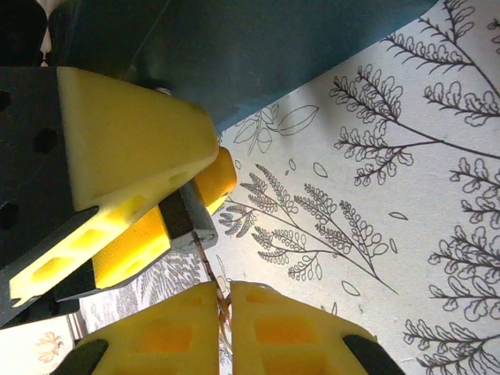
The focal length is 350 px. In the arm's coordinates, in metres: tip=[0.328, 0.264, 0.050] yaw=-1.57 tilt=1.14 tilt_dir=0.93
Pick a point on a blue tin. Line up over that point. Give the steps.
Blue tin: pixel (270, 26)
Spot straight below the gripper: (320, 284)
Error right in the image ~ 0.024 m, after correcting for the viewing angle (in raw pixels, the point is left of the landing spot)
Error up in the image ~ 0.067 m
Image right, in the arm's axes = (cos(yaw), sin(yaw)) = (cos(-1.57), sin(-1.57)) = (0.001, -1.000)
Image up, in the arm's axes = (-sin(yaw), cos(yaw)) = (1.000, 0.001)
Move = error right * image right + error up * image up = 0.024 * (0.001, -1.000) + 0.067 * (1.000, 0.001) = (0.067, -0.024) m
Goal = tip + move = (0.328, 0.264) + (0.067, -0.024) = (0.395, 0.240) m
Distance to move = sqrt(0.067**2 + (-0.024)**2) = 0.071 m
Already lined up (within 0.02 m)? 0.071 >= 0.02, so no
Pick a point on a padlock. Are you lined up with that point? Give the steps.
Padlock: pixel (197, 227)
Spot straight below the gripper: (320, 284)
Error right in the image ~ -0.001 m
Error up in the image ~ 0.019 m
Image right, in the arm's axes = (cos(yaw), sin(yaw)) = (cos(-1.57), sin(-1.57)) = (0.001, -1.000)
Image up, in the arm's axes = (-sin(yaw), cos(yaw)) = (1.000, 0.001)
Move = error right * image right + error up * image up = -0.001 * (0.001, -1.000) + 0.019 * (1.000, 0.001) = (0.019, 0.001) m
Goal = tip + move = (0.328, 0.264) + (0.019, 0.001) = (0.347, 0.265) m
Distance to move = sqrt(0.019**2 + 0.001**2) = 0.019 m
Lined up (within 0.02 m)? 0.019 < 0.02, so yes
